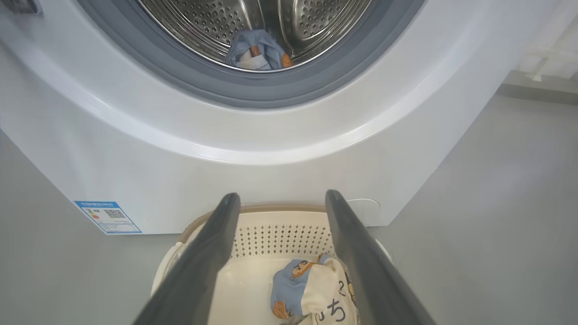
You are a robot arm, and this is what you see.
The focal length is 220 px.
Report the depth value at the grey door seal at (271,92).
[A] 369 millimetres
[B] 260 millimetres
[B]
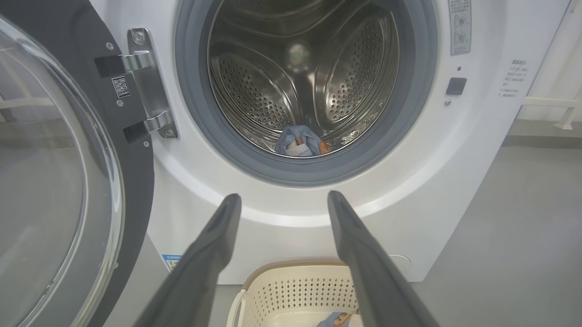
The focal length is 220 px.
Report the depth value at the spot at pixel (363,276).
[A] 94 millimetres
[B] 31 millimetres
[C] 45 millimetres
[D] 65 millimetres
[D]
